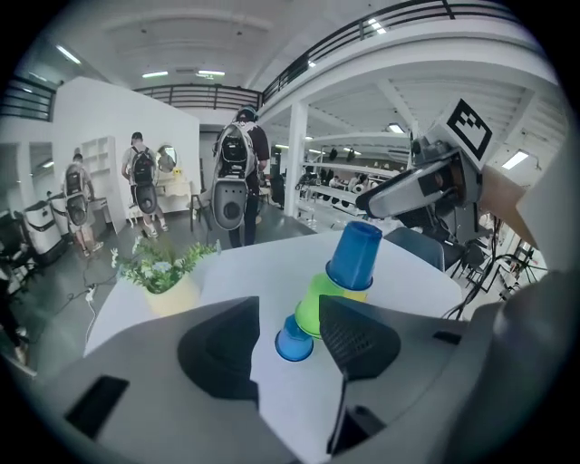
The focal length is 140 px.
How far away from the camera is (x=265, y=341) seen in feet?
0.731

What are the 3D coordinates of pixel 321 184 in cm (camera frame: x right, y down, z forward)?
(73.6, -97.5, 298.1)

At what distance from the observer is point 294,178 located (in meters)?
2.869

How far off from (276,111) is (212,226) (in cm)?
334.4

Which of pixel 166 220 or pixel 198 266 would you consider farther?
pixel 166 220

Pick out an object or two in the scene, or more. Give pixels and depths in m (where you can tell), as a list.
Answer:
- small blue cup (293, 339): 0.175 m
- green cup (311, 309)

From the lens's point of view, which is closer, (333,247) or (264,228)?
(333,247)

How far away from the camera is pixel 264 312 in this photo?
28.4cm

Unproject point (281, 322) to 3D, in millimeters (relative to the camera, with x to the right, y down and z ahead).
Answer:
(-16, 207, 265)

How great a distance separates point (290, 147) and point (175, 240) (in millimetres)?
2850

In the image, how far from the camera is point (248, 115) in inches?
44.04

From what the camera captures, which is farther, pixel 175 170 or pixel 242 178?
pixel 175 170

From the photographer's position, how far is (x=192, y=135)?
2.413 m

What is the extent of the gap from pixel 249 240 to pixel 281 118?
3.949 metres

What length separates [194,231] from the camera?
2.237m

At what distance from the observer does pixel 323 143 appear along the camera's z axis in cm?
244.4

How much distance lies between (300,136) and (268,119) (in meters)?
1.926

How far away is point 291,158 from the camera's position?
9.022 feet
